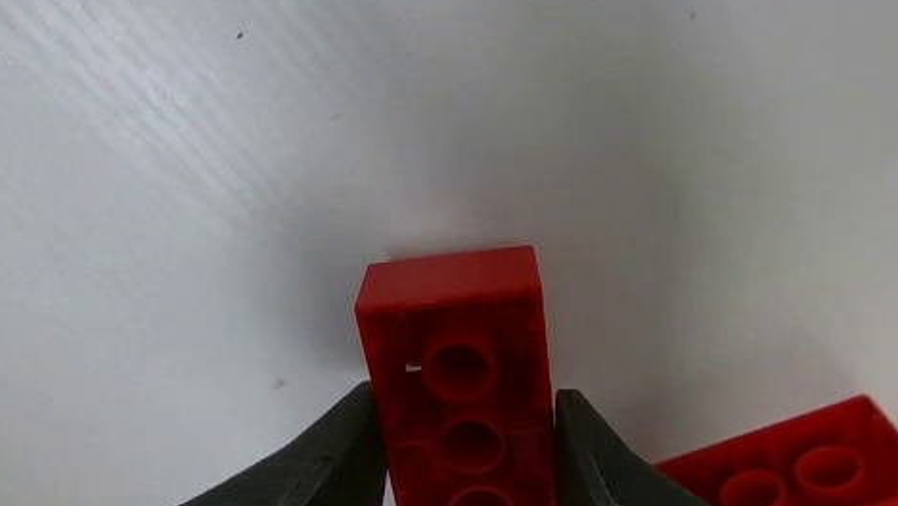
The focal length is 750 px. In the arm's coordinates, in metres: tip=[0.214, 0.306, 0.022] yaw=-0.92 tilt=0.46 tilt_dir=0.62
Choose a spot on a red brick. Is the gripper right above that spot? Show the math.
Red brick: at (460, 413)
Spot straight below the gripper: (469, 403)
Gap right in the picture ≈ -0.002 m
Gap up in the picture ≈ 0.006 m
Picture right, in the arm's axes = (cos(yaw), sin(yaw)) = (cos(-0.92), sin(-0.92)) = (0.606, -0.796)
Picture up, in the arm's axes = (-sin(yaw), cos(yaw)) = (0.796, 0.606)
Move = gap right × picture right + gap up × picture up = -0.002 × (0.606, -0.796) + 0.006 × (0.796, 0.606) = (0.004, 0.005) m
Goal = tip + move = (0.214, 0.306) + (0.004, 0.005) = (0.218, 0.311) m
Length of the move = √(0.004² + 0.005²) = 0.006 m
Lined up (within 0.02 m)? 0.006 < 0.02, so yes
